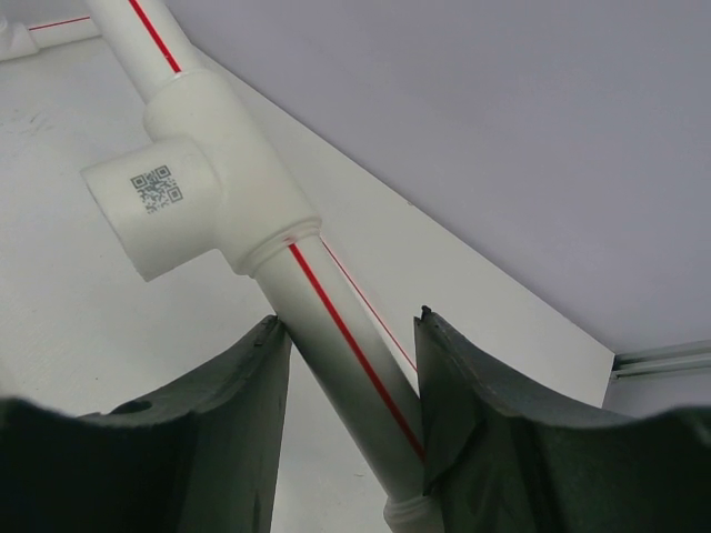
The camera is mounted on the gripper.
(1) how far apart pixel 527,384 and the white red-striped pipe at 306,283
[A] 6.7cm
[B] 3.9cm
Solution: A
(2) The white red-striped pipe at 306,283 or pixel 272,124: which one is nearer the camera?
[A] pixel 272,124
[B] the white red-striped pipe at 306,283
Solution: B
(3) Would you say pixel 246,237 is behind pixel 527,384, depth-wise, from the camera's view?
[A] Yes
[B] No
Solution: A
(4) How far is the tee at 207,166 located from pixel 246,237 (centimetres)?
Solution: 2.4cm
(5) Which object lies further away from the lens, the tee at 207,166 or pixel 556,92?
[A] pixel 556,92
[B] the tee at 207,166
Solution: A
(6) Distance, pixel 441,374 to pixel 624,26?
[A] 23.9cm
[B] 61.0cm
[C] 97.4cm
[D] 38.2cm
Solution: D
